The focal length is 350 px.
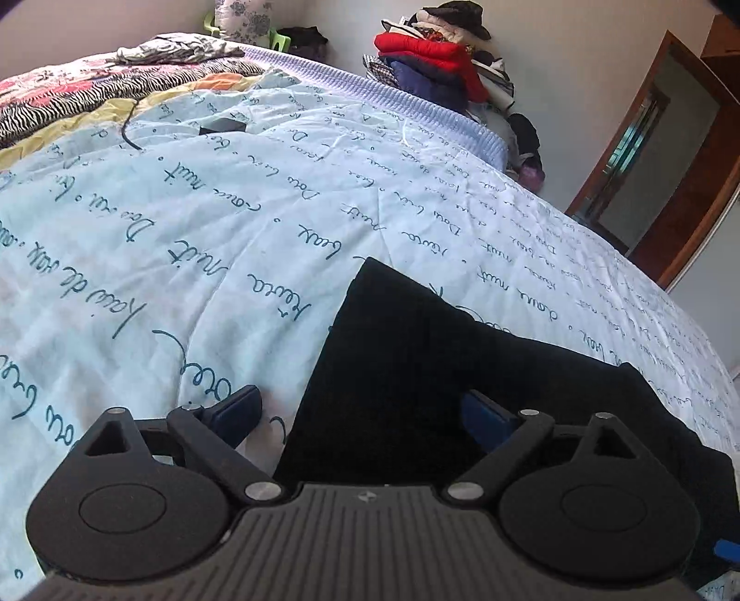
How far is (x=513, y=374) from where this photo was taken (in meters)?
0.199

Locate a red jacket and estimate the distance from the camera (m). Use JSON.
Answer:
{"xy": [430, 56], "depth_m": 1.467}

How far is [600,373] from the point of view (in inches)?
9.30

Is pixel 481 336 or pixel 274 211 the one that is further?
pixel 274 211

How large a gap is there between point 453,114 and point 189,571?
3.961 feet

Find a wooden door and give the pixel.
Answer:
(688,208)

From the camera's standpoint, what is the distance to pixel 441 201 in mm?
383

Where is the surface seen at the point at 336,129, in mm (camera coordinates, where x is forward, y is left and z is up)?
(470, 43, 273)

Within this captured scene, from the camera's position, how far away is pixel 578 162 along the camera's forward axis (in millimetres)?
2017

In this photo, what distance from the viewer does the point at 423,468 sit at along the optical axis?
14.1cm

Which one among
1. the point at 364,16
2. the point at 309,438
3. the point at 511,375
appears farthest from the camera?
the point at 364,16

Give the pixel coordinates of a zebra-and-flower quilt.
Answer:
(83, 93)

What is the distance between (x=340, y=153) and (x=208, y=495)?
39.7 centimetres

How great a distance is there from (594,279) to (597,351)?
0.189 meters

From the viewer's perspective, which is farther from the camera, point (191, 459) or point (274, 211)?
point (274, 211)

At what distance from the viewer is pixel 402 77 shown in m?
1.533

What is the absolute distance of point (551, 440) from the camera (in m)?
0.078

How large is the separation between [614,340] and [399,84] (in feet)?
5.667

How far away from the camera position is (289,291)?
20.1 centimetres

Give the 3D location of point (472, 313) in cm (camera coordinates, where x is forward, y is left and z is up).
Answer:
(24.8, -8.0, -0.2)
